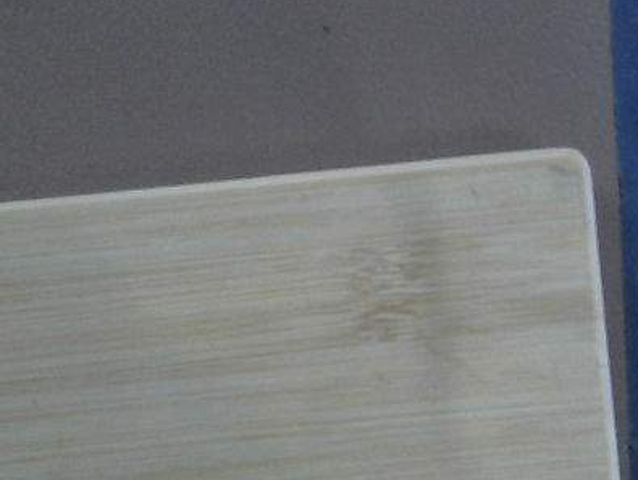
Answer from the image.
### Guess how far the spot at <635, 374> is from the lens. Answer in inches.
6.2 in

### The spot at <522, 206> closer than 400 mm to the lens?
Yep

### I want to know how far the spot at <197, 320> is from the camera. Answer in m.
0.148 m

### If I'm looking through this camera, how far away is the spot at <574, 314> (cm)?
14.5 cm

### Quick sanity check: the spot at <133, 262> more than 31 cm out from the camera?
Nope

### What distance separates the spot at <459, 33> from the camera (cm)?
16.2 cm

